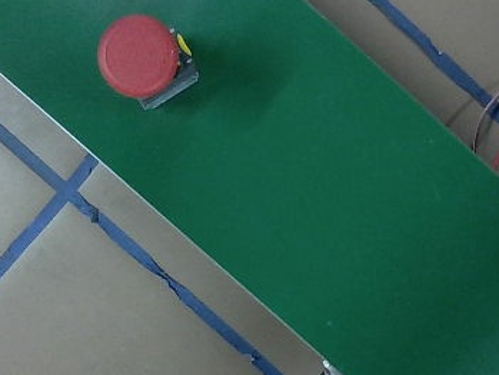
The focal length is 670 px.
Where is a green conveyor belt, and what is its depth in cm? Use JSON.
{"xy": [298, 165], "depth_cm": 39.1}
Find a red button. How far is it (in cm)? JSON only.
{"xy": [139, 47], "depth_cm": 32.5}
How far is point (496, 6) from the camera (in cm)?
43.5
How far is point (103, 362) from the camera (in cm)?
49.2
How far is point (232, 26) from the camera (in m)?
0.38
